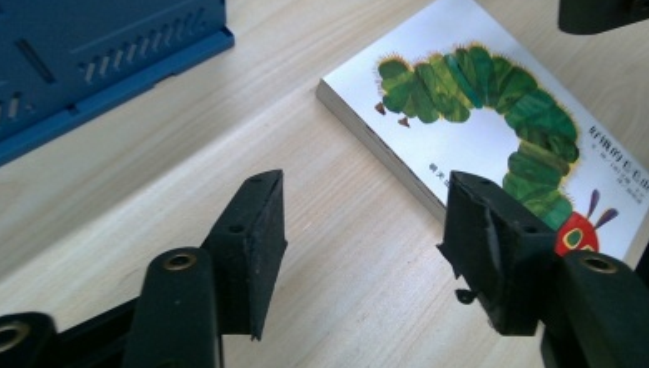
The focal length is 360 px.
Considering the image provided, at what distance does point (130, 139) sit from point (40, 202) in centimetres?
4.2

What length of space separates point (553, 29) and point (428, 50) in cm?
13.3

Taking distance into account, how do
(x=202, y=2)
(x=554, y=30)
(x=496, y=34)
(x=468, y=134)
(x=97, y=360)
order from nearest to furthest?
(x=97, y=360) < (x=202, y=2) < (x=468, y=134) < (x=496, y=34) < (x=554, y=30)

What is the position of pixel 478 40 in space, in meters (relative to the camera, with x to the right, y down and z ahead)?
(0.095, -0.088, 0.218)

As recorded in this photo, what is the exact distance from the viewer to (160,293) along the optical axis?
6.3 centimetres

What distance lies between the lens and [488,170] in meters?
0.19

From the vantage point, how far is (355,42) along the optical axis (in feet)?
0.71

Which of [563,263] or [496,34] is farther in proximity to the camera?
[496,34]

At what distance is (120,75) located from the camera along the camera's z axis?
0.17m

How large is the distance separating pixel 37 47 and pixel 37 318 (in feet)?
0.37

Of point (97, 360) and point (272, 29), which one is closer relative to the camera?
point (97, 360)

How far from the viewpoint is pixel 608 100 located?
24.9cm

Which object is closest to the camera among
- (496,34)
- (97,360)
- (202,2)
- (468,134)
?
(97,360)

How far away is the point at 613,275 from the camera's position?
6.1cm

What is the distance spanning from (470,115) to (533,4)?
0.487 feet

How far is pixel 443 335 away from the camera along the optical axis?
0.16 m

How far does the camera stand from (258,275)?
3.23 inches

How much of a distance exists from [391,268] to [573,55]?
0.22 metres

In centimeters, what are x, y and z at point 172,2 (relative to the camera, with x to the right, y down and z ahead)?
(-6.5, -7.8, 15.4)

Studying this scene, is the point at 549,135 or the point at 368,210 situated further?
the point at 549,135

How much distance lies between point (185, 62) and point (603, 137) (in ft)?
0.80

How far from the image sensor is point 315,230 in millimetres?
169

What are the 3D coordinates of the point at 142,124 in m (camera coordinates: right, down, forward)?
(-0.085, -0.028, 0.169)
